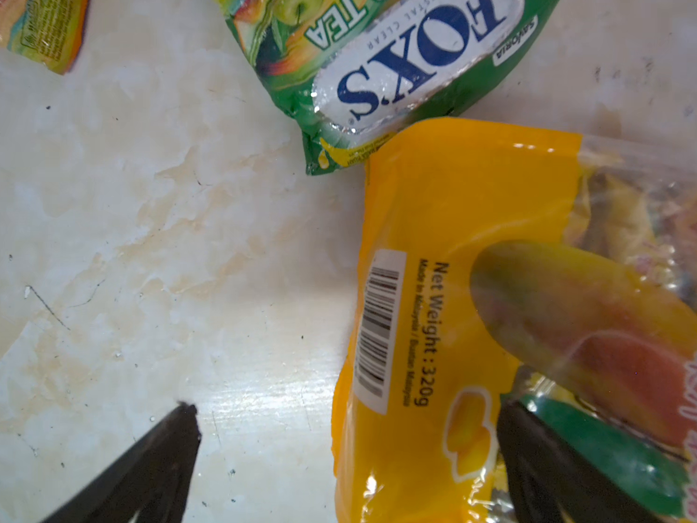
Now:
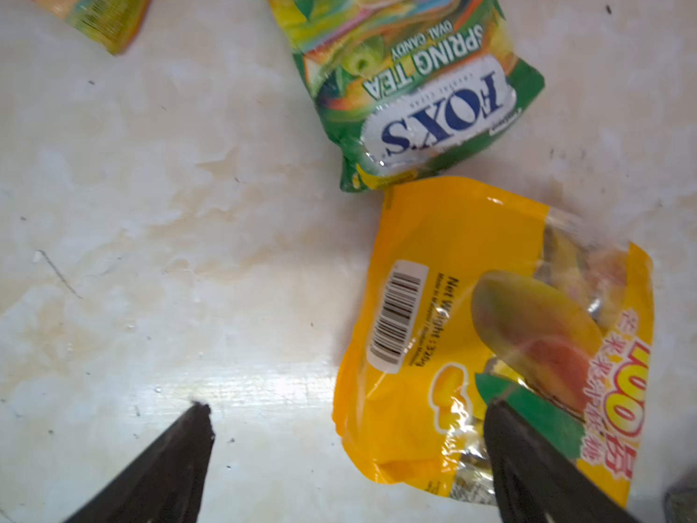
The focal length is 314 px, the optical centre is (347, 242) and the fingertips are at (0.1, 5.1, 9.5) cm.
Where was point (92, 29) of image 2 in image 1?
[31, 49]
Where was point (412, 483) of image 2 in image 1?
out of view
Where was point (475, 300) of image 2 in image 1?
[477, 287]
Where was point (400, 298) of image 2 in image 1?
[379, 301]
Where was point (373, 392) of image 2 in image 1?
[360, 431]
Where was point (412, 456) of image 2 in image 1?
[416, 516]
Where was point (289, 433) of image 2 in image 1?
[292, 463]
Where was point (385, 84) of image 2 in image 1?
[332, 26]
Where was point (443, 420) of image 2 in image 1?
[463, 463]
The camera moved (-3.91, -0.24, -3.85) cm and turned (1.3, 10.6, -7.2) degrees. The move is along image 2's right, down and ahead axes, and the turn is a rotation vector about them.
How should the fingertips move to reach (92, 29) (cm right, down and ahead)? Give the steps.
Match in image 1: (31, 49)
Lens distortion: small
Without the rotation = (31, 49) rotated by (-1.3, -10.6, 7.2) degrees = (-70, -36)
Shift in x = -70 − 92 = -162 px
Pixels from centre = -70 − 347 = -417 px
Depth = (focal length × move right − pixels from centre × move ahead) ÷ shift = (314 × (-3.91) − (-417) × (-3.85)) ÷ (-162) = (-1227.74 − 1605.45) ÷ (-162) = -2833.19 ÷ (-162) = 17.5 cm
Right of the camera ≈ -14.3 cm
Down from the camera ≈ -11.1 cm
Offset = (right, down, depth) − fingertips = (-14.3, -11.1, 17.5) − (0.1, 5.1, 9.5) = (-14.4, -16.2, 8.0) cm
Would the fingertips close on that exact spot? no
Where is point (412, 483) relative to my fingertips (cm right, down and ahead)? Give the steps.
Match in image 1: out of view, so can't triangulate
Depth ≈ 14.8 cm
Right of the camera ≈ 3.1 cm
Down from the camera ≈ 10.6 cm
Offset = (right, down, depth) − fingertips = (3.1, 10.6, 14.8) − (0.1, 5.1, 9.5) = (3.0, 5.5, 5.3) cm
Would the fingertips close on that exact spot? no
